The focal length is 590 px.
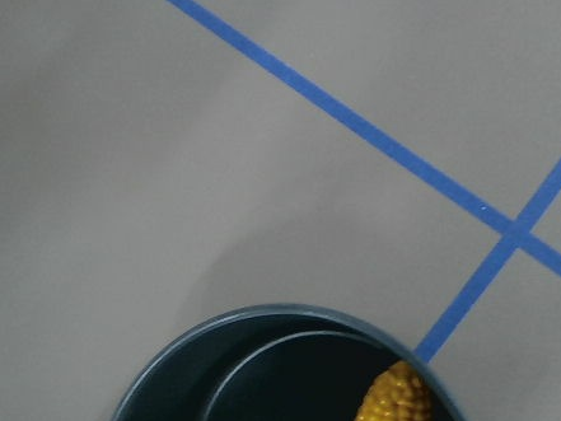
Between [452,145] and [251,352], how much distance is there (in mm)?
166

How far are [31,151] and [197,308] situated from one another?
0.166 m

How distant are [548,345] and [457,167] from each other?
0.356ft

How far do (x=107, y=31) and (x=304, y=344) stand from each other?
255 mm

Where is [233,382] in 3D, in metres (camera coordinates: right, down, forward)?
(-0.027, 0.099, 0.337)

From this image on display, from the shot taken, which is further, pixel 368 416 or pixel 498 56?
pixel 498 56

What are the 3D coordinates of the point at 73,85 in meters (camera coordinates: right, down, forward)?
(-0.142, -0.086, 0.415)

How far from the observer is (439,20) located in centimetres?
35.2

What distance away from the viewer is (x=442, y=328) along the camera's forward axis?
12.45 inches

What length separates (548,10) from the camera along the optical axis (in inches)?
13.14

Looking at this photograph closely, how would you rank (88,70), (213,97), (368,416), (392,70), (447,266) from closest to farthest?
(368,416), (447,266), (392,70), (213,97), (88,70)

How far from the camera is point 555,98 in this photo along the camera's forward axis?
1.061ft

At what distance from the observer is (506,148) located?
0.325 m

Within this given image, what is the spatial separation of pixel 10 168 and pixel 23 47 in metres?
0.090

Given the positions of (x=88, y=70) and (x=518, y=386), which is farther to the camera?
(x=88, y=70)

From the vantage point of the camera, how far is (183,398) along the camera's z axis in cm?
32.0

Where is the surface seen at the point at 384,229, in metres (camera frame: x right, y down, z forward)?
(0.060, 0.011, 0.336)

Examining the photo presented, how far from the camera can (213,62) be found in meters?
0.389

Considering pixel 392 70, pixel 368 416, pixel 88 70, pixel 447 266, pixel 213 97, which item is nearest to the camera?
pixel 368 416

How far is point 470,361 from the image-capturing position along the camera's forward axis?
12.16 inches

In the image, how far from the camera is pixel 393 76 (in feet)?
1.157

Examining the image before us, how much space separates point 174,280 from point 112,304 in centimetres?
4.4
